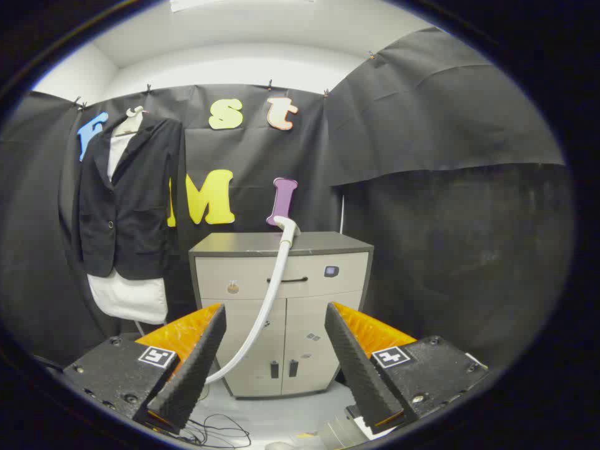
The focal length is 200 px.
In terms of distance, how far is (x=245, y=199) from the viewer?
1.022 m

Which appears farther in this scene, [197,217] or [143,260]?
[197,217]

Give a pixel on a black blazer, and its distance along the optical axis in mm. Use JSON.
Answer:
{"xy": [130, 200], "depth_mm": 450}

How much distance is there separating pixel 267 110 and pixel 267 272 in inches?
41.66

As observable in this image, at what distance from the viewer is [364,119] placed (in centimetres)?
76.2

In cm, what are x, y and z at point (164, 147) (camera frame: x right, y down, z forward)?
(-43.7, -30.2, 50.5)

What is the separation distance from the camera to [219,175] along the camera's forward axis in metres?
0.963

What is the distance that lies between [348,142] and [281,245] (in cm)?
72.5

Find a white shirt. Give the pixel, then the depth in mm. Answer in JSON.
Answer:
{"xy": [128, 299], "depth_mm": 422}

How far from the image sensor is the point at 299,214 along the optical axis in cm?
113.2

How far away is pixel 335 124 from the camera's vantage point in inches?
39.17

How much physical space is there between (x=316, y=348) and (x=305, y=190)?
89.8 cm

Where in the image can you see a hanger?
(131, 120)

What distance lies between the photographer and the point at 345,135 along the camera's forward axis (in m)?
0.918

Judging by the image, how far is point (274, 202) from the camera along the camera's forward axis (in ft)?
3.520

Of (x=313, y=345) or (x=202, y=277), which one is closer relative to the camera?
(x=202, y=277)

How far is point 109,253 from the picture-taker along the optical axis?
15.99 inches

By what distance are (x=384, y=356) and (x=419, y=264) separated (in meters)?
0.679

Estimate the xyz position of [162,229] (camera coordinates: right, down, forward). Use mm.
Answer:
(-418, 13, 511)

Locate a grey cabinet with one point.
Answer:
(280, 294)

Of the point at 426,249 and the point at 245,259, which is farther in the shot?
the point at 426,249
